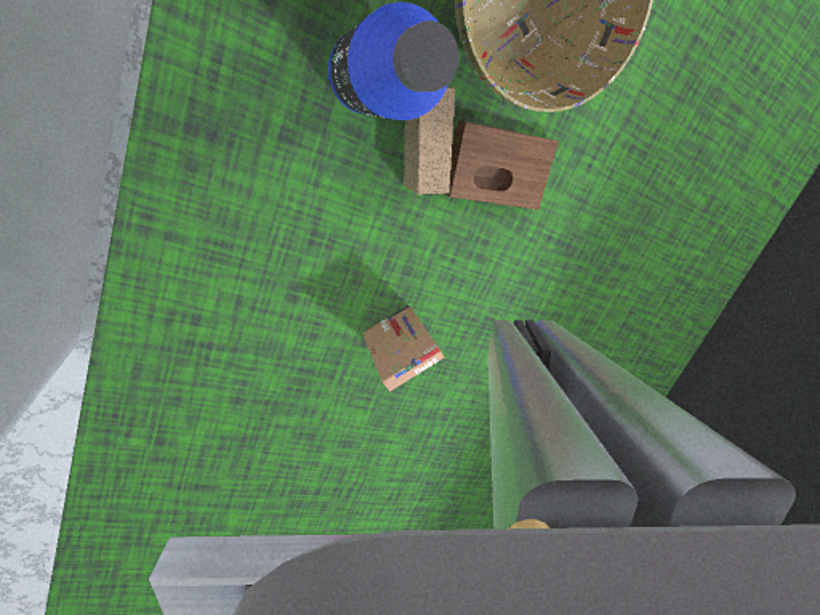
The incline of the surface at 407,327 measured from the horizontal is 90 degrees.
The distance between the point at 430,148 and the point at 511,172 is 3.7 in.
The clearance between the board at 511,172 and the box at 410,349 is 4.5 in.
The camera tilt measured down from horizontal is 60 degrees.
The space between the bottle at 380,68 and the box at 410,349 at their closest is 7.0 in.
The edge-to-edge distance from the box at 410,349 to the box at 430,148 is 4.6 in.
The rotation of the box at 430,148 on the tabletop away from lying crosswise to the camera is 89 degrees.
